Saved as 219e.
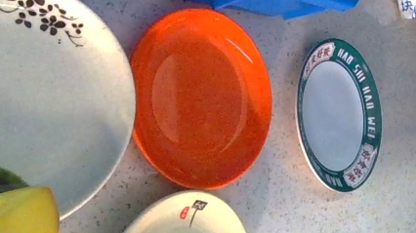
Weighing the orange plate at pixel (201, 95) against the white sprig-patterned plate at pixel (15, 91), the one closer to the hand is the white sprig-patterned plate.
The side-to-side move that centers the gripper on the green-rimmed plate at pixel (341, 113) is 120 mm right.
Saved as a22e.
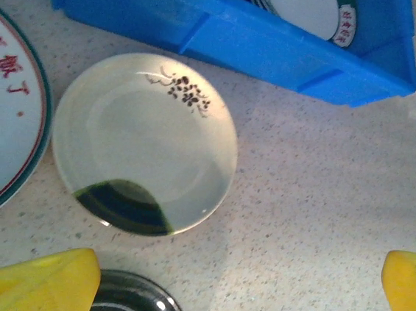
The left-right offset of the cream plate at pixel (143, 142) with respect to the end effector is 82 mm left.
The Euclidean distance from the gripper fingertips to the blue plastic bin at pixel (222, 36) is 199 mm.
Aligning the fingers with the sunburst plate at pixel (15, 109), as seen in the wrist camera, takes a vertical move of 16 mm up.
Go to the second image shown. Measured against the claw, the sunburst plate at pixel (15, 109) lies left.
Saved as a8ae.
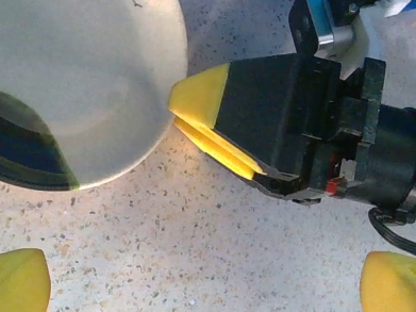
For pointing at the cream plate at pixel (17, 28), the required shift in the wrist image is up.
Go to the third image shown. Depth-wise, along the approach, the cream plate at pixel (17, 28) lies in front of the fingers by 131 mm.
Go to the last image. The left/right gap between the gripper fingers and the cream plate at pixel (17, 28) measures 92 mm left.
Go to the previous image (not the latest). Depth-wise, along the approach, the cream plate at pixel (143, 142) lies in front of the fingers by 156 mm.
